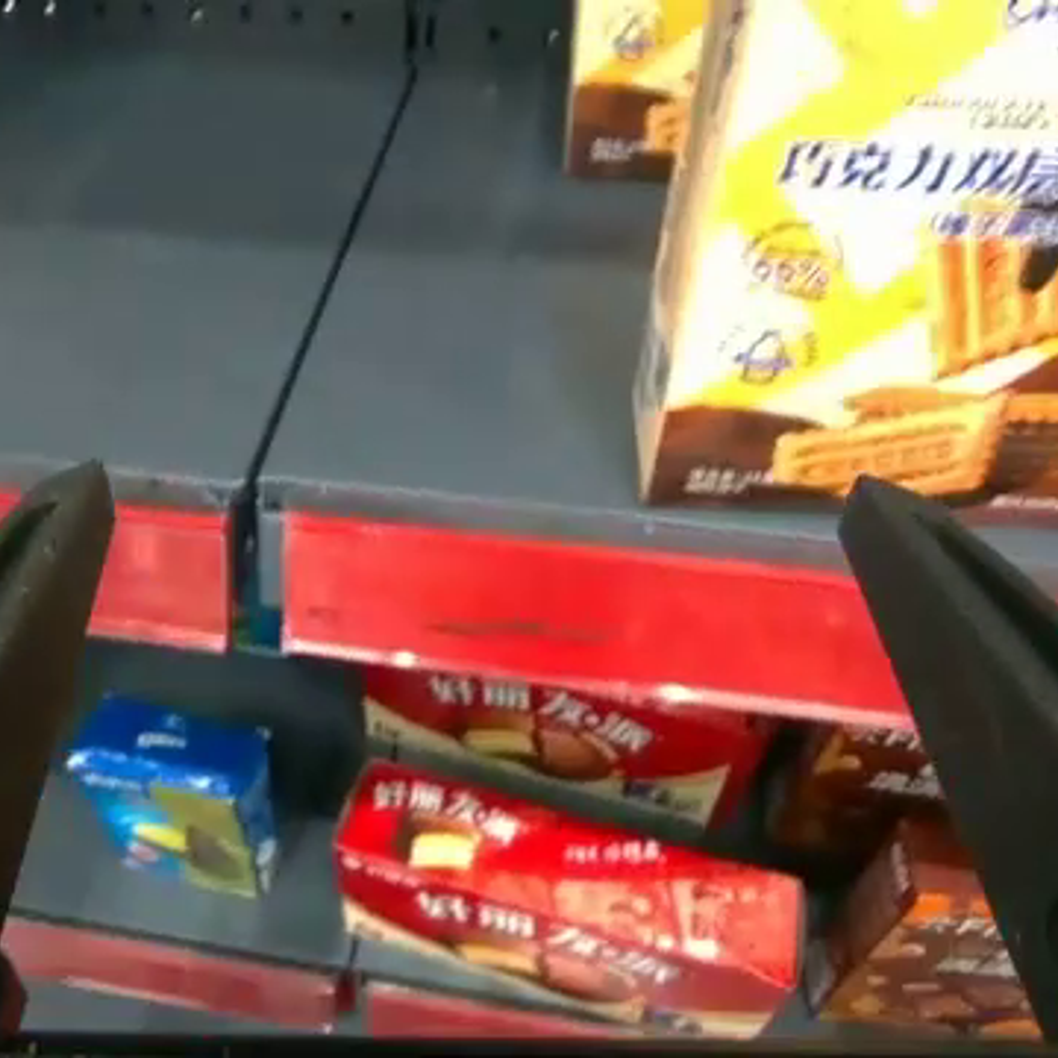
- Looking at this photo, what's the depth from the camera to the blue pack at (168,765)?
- 53.8 cm.
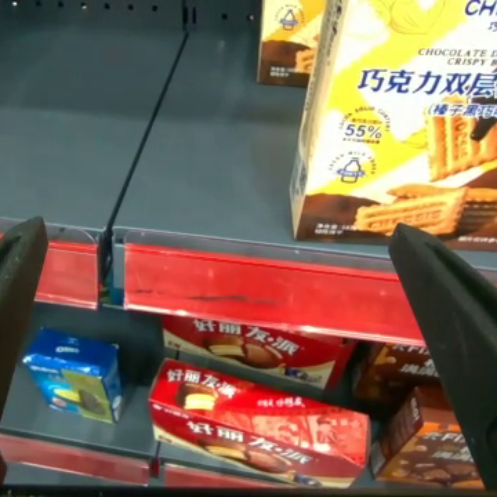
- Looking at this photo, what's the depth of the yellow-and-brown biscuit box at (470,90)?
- 18.4 cm.
